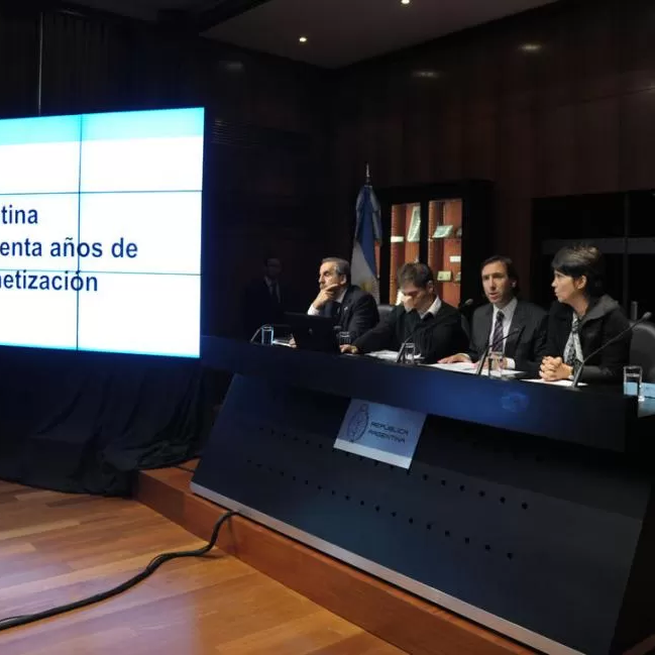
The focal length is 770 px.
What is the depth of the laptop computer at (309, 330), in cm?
311.3
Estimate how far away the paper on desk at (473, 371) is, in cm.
265.0
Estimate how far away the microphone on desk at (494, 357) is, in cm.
245.1
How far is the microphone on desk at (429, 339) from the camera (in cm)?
333.6
